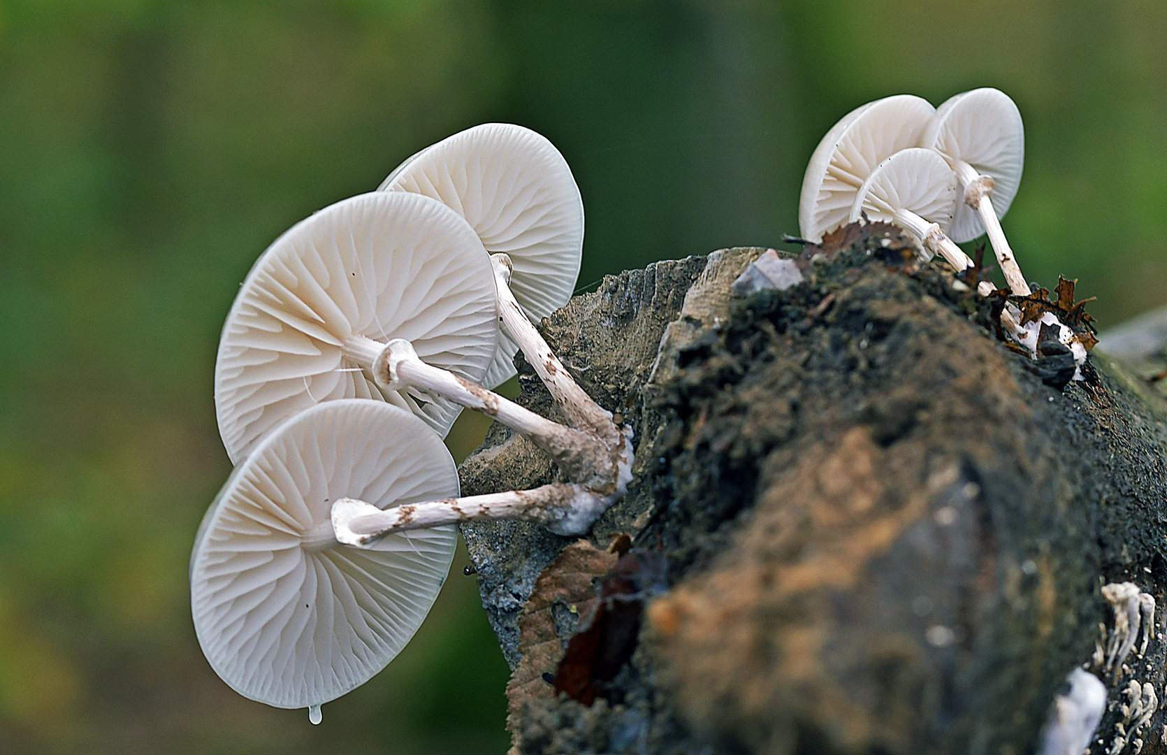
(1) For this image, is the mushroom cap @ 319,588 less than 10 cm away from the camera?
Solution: No
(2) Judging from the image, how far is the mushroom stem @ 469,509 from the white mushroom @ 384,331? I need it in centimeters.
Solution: 3.9 cm
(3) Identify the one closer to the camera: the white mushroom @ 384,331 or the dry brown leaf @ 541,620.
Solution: The dry brown leaf
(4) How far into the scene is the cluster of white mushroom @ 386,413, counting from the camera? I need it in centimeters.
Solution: 14.4 cm
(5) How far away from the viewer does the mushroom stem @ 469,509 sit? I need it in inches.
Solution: 5.8 in
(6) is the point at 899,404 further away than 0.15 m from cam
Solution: No
